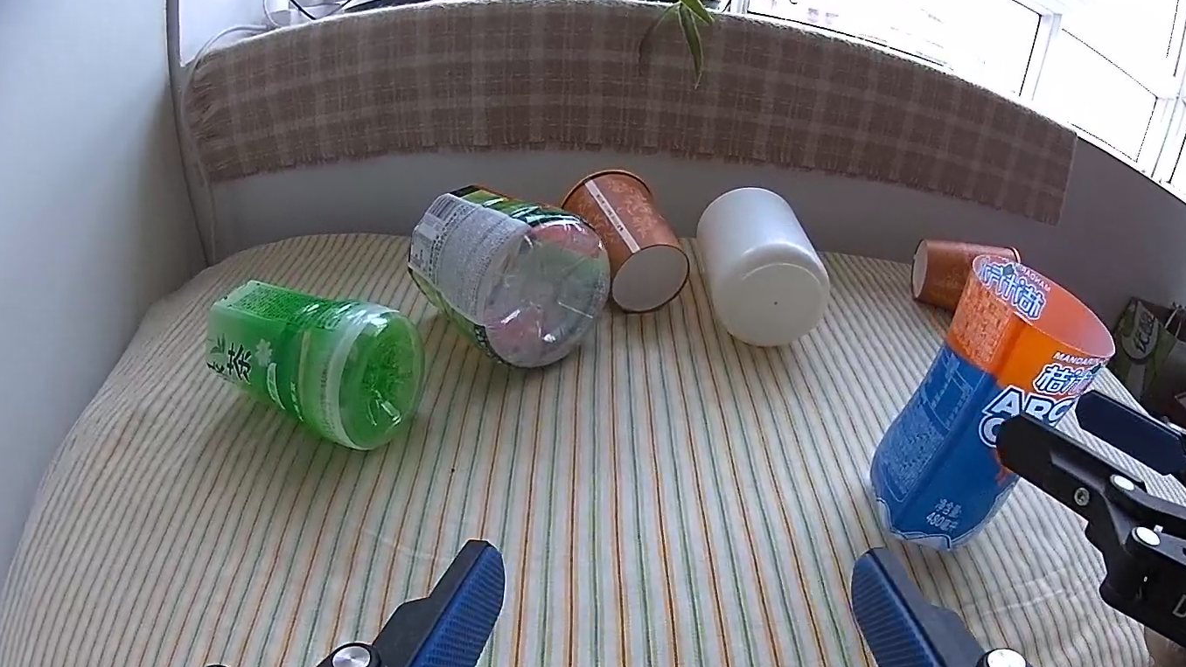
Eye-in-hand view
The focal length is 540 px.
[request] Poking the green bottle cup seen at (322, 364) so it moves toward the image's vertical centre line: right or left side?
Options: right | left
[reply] left
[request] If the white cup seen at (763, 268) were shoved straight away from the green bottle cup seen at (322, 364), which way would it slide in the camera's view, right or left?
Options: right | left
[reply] right
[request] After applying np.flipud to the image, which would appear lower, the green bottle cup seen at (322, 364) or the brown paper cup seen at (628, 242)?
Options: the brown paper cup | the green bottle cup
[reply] the brown paper cup
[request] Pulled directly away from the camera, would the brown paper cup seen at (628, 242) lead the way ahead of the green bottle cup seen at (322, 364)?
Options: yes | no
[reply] yes
